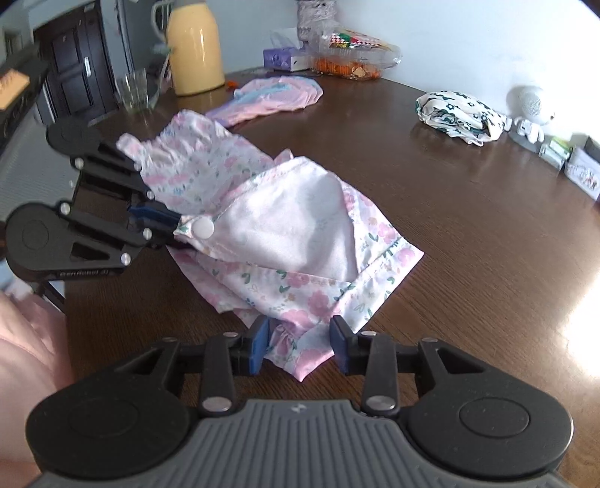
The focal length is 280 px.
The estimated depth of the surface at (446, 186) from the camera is 284 millimeters.
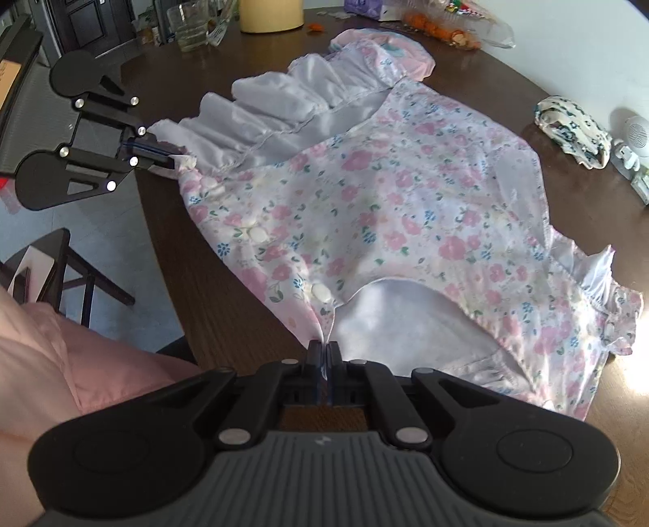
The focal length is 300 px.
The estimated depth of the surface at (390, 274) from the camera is 218 millimeters.
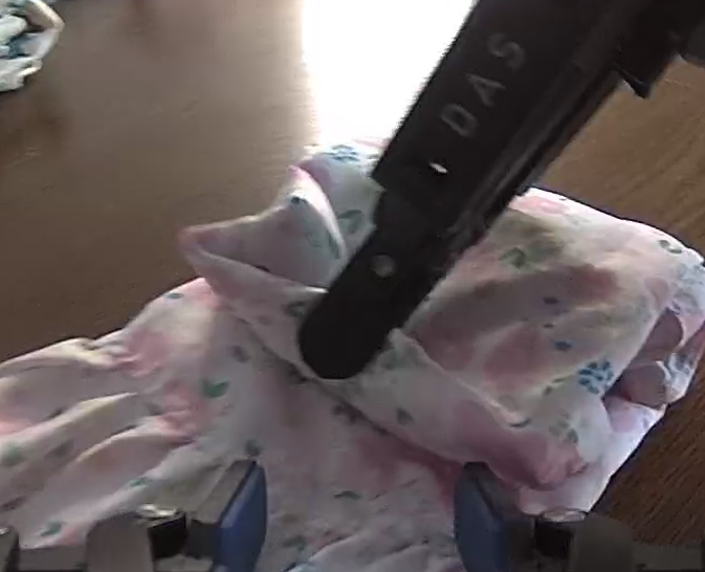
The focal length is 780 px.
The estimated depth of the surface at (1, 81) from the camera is 430 millimeters.
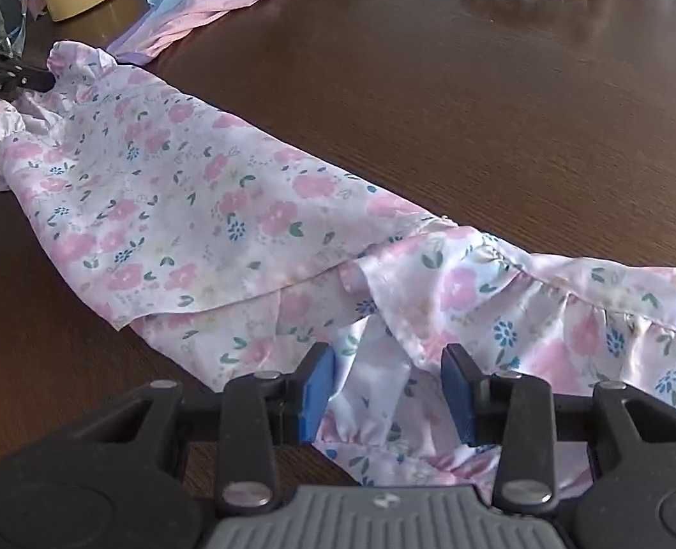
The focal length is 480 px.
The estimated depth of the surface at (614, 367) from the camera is 132 millimeters.
